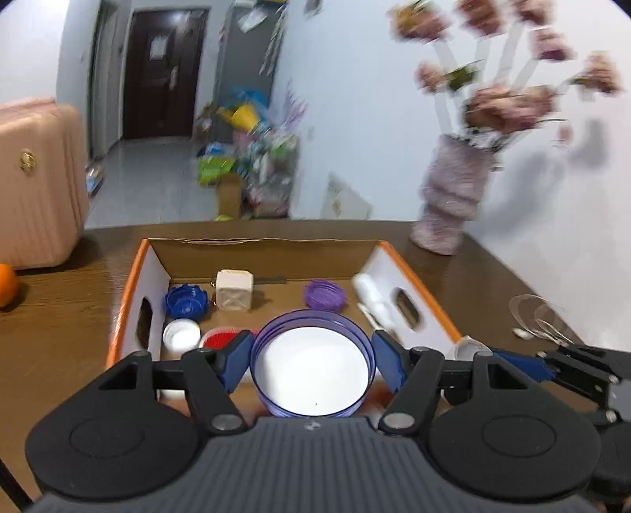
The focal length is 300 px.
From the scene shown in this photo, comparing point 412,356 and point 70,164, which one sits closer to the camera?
point 412,356

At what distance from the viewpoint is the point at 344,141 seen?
1352 mm

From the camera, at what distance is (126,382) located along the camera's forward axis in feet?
0.246

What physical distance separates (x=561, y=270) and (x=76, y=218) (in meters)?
0.907

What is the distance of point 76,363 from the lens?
8.79 inches

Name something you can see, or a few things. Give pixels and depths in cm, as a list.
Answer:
- blue lid (312, 369): 13.6 cm

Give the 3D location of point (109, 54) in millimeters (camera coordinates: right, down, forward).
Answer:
(-2478, -2544, 2215)

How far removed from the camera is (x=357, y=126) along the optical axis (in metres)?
1.228

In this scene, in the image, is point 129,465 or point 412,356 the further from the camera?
point 412,356

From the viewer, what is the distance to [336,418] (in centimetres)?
6.2

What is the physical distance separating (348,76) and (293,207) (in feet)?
3.279

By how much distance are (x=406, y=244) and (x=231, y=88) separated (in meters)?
2.490

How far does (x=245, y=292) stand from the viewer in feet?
1.072

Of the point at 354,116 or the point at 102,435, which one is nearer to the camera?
the point at 102,435

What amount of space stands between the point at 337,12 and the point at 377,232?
1527 mm

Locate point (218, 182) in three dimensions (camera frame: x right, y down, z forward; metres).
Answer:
(-0.681, -0.585, 1.986)

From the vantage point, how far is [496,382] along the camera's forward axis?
3.08 inches

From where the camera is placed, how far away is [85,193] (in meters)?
0.368
